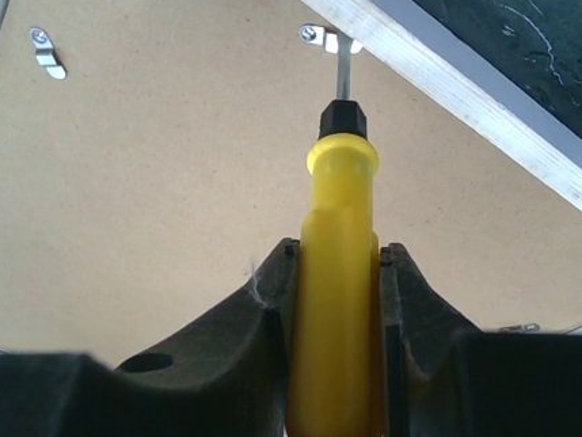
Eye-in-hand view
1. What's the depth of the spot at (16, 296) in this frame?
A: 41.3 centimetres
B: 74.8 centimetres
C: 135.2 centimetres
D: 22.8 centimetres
A
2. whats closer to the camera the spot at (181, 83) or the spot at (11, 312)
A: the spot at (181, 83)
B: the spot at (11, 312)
A
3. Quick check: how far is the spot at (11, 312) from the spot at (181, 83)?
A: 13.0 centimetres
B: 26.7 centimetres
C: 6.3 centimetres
B
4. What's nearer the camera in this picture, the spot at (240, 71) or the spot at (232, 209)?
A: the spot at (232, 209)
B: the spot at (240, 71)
B
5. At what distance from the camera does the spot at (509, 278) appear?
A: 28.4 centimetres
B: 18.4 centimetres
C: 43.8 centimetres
A
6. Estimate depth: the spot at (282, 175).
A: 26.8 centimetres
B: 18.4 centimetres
A
